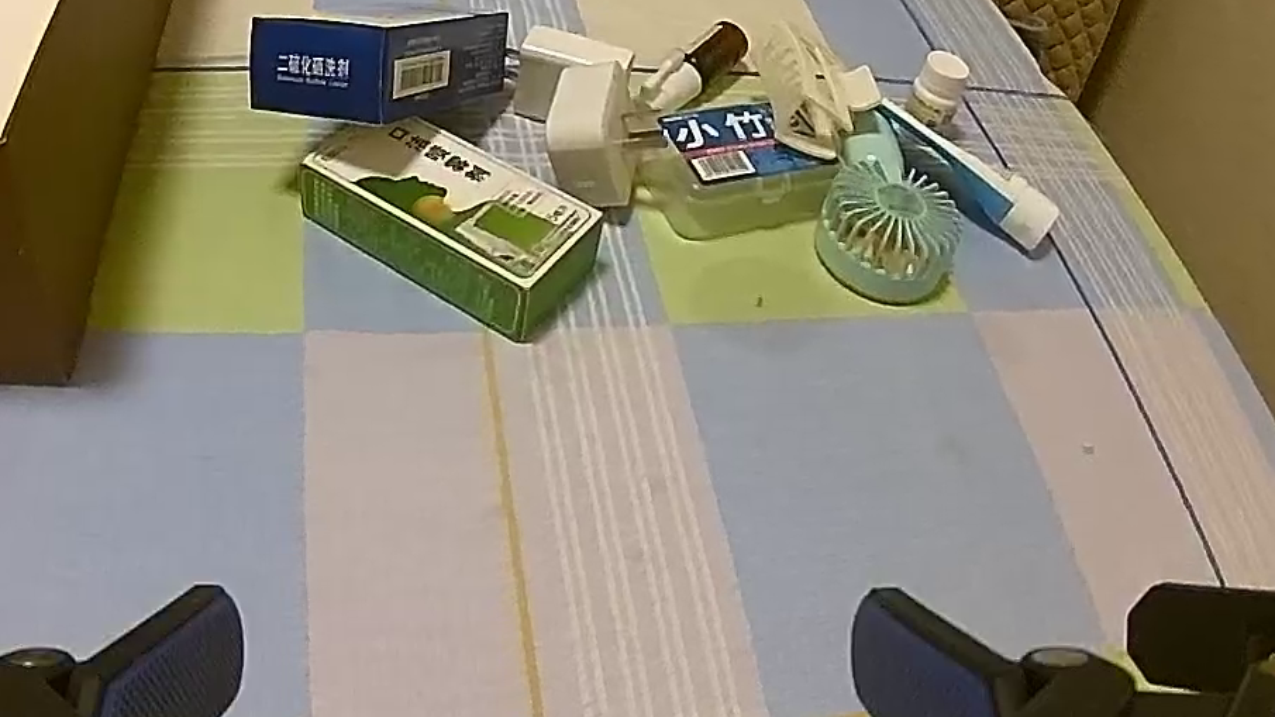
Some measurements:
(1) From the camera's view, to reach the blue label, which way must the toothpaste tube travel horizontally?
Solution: left
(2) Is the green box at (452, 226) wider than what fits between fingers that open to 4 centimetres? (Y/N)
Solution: Y.
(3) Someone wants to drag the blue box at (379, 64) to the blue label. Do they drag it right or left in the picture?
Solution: right
